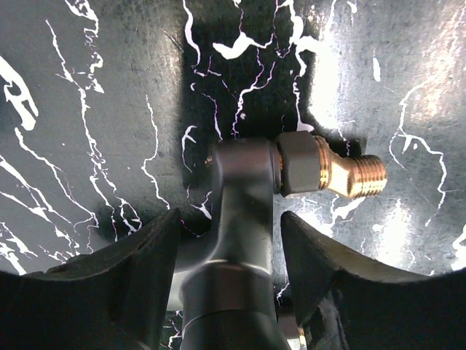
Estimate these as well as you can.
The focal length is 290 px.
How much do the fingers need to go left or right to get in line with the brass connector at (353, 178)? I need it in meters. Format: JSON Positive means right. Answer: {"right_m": 0.056}
